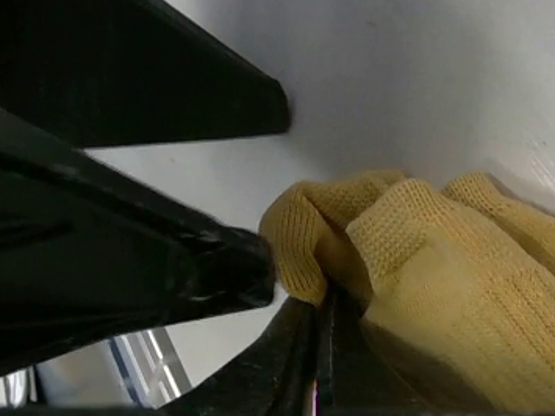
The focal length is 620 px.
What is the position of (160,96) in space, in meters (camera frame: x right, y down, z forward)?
(-0.028, -0.027, 0.151)

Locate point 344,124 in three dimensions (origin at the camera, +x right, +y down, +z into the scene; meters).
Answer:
(0.015, -0.019, 0.138)

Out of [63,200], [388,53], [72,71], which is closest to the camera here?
[63,200]

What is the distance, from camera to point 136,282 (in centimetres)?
10.5

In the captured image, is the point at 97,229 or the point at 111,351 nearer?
the point at 97,229

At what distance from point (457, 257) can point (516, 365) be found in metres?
0.019

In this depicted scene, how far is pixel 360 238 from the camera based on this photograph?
4.49 inches

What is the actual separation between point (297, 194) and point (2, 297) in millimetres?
58

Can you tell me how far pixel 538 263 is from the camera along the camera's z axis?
0.306ft

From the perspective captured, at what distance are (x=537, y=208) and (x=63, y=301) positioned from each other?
0.081 metres

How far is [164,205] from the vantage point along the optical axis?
0.101 meters

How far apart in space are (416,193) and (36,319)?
0.069 meters

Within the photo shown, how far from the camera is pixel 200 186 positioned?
215 millimetres

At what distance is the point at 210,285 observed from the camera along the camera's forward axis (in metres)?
0.107

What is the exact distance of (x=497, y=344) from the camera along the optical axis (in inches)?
3.62

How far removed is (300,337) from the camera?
0.108 meters

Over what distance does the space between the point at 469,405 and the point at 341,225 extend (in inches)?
1.76

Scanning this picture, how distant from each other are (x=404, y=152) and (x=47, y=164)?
0.219 feet

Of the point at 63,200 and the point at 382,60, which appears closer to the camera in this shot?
the point at 63,200

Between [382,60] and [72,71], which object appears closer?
[382,60]

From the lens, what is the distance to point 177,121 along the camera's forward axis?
0.509 ft

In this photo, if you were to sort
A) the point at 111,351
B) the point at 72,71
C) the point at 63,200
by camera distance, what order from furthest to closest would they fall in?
the point at 111,351 → the point at 72,71 → the point at 63,200

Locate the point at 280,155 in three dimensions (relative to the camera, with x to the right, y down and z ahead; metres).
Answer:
(0.001, -0.014, 0.165)
